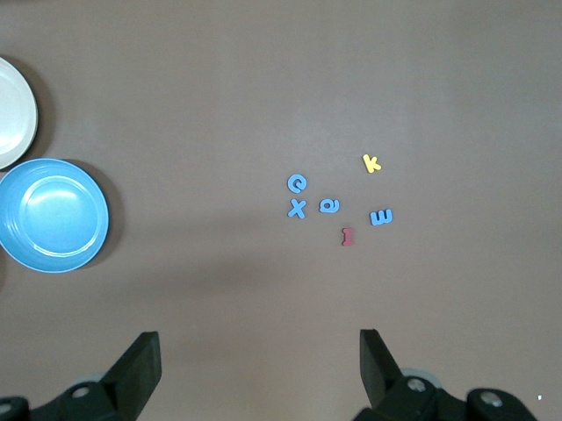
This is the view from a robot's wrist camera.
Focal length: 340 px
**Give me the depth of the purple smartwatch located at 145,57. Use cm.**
purple smartwatch not visible

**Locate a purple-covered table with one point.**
no purple-covered table in view

**How far from the spot at pixel 76,124 is the spot at pixel 507,368 in cm?**
90.0

**For the log: distance between the spot at pixel 506,218 and the blue letters located at 324,203 in cm?**
32.9

**Point to the blue plate.**
52,216

